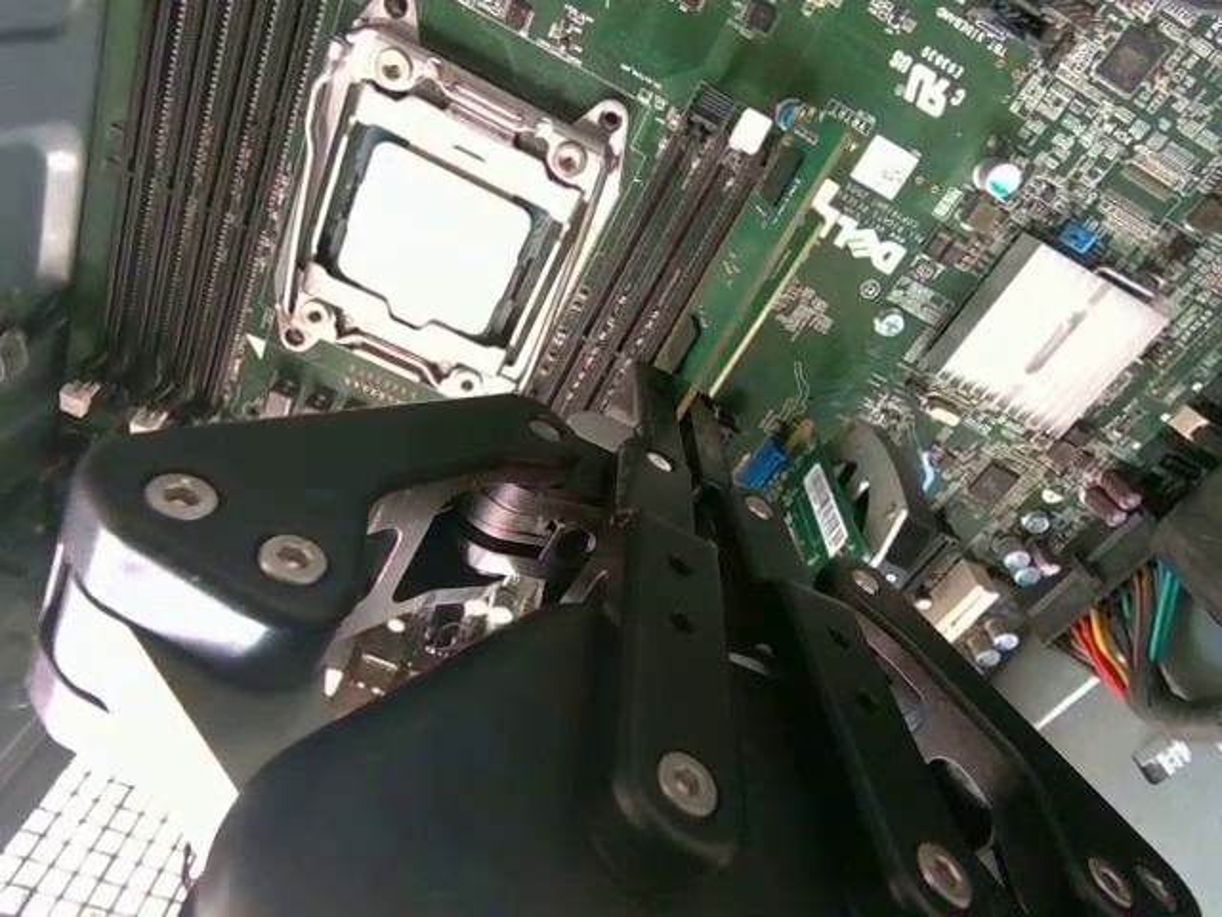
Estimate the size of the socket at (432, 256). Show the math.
Physical size ≈ 8.3 cm
Endpoints: (399, 375), (482, 81)
Apparent size = √((482 - 399)² + (375 - 81)²) = 305 px
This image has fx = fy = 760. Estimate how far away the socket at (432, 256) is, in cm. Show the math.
Distance from the camera = focal length × physical size / apparent size = 760 × 8.3 / 305 = 20.7 cm
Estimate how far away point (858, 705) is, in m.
0.085
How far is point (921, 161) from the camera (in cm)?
18.9
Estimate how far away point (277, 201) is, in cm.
20.1
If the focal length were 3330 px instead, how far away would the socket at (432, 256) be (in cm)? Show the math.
Distance from the camera = focal length × physical size / apparent size = 3330 × 8.3 / 305 = 90.6 cm
